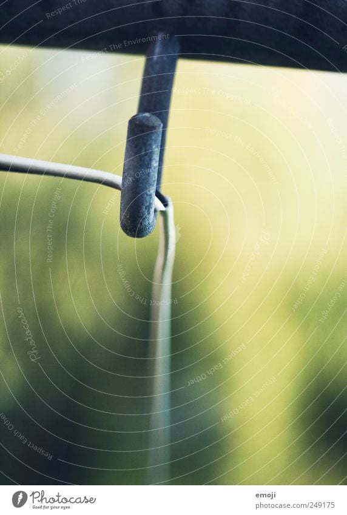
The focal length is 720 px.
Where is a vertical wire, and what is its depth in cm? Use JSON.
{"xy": [161, 351], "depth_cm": 19.4}
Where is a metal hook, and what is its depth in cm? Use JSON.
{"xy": [147, 139], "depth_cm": 13.6}
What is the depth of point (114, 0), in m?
0.152
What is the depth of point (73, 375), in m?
0.189
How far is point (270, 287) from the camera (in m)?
0.197
